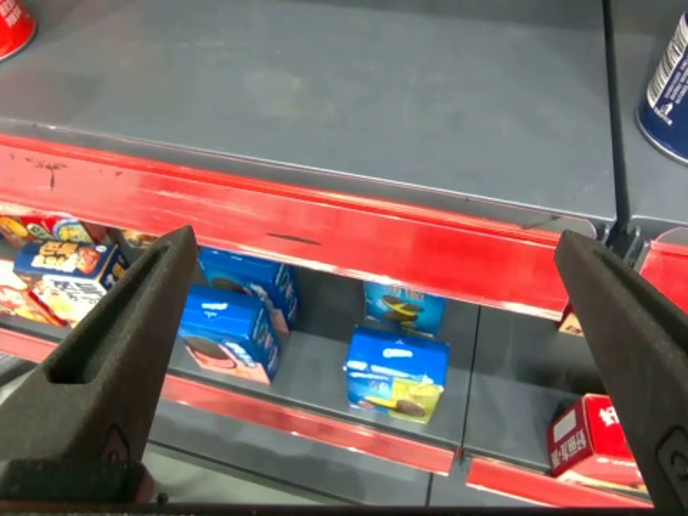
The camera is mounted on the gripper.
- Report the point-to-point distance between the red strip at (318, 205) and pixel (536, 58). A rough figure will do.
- Around 6 inches
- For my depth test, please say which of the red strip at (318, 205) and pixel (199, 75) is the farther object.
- Pixel (199, 75)
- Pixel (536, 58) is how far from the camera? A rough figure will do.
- Around 10 inches
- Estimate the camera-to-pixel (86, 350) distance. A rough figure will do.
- Around 3 inches
